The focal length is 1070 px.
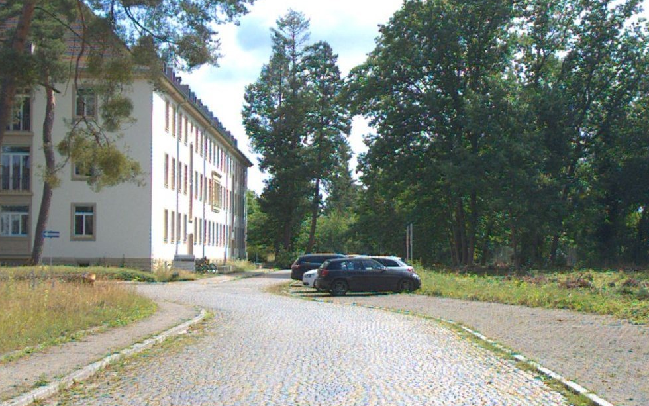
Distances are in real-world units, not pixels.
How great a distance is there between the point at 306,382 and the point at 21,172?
57210 millimetres

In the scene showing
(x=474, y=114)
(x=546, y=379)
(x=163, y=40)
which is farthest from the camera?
(x=474, y=114)

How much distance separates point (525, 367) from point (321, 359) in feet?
10.0

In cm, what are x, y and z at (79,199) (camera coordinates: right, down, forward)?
(-1507, -21, 6695)

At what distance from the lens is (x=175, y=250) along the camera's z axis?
76058 mm

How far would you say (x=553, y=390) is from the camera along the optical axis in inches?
513

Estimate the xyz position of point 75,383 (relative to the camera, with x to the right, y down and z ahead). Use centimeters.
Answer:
(-302, 210, 1312)

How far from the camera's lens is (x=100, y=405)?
36.7ft

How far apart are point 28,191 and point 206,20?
3482 centimetres

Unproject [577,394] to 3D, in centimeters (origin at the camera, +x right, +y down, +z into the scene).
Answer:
(302, 218, 1258)

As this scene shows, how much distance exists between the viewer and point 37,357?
626 inches

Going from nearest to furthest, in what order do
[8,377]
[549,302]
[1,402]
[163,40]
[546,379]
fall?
[1,402] < [8,377] < [546,379] < [549,302] < [163,40]

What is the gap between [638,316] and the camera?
86.9 ft

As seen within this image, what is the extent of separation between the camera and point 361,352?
56.7 ft

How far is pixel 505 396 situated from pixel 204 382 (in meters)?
3.72

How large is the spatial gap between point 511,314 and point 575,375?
14.8 meters

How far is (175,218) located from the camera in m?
76.0

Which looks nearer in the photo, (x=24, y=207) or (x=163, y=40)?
(x=163, y=40)

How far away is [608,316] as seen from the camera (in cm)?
2777

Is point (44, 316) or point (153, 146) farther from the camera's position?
point (153, 146)

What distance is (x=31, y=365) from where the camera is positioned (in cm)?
1468

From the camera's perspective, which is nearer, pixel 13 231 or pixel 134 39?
pixel 134 39

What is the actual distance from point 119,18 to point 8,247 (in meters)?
31.7
